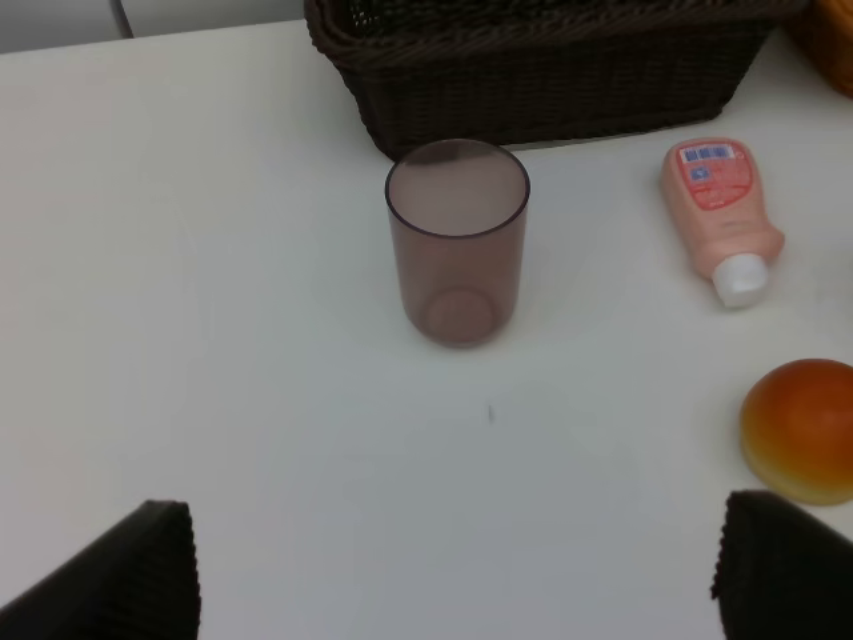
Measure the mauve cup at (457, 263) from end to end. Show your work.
Actual size ≈ 10.6 cm
Opposite edges: (457, 140), (457, 346)
Size in pixels = 346 - 140 = 206 px
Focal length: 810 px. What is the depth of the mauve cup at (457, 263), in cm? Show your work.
Depth = focal length × actual size / size in pixels = 810 × 10.6 / 206 = 41.7 cm
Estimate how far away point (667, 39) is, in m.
0.461
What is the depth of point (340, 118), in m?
0.558
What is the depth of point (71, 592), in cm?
9.3
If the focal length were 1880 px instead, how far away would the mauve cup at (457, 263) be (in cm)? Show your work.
Depth = focal length × actual size / size in pixels = 1880 × 10.6 / 206 = 96.7 cm
